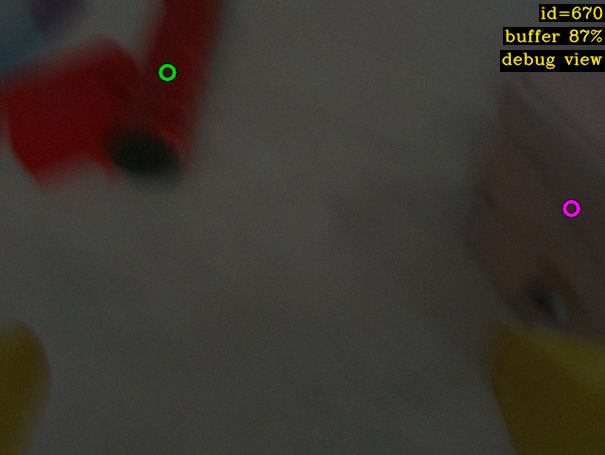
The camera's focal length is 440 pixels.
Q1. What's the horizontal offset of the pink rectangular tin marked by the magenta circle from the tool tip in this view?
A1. right: 9.0 cm

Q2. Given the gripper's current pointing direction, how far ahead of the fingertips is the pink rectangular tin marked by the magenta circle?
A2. approx. 4.4 cm

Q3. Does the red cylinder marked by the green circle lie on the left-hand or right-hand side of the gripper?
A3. left

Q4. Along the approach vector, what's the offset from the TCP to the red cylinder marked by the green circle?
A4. approx. 18.1 cm

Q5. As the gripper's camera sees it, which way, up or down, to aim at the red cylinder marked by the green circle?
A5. up

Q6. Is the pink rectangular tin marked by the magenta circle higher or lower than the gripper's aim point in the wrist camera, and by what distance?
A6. up: 1.0 cm

